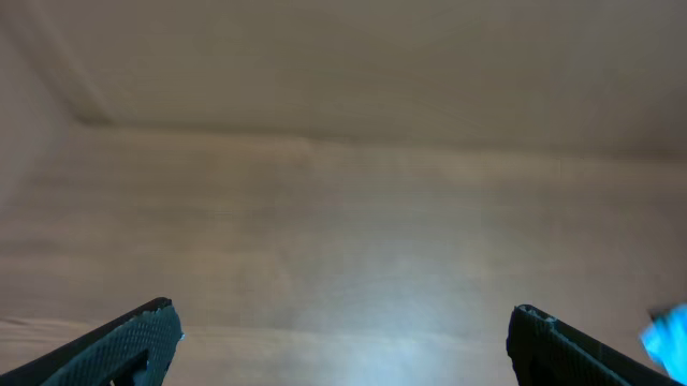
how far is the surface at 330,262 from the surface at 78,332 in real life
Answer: Approx. 14.6 inches.
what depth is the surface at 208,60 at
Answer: Approx. 22.8 inches.
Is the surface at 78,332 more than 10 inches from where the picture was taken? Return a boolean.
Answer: True
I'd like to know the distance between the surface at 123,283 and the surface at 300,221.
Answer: Approx. 11.2 inches.
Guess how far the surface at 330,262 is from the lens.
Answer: Approx. 22.3 inches.
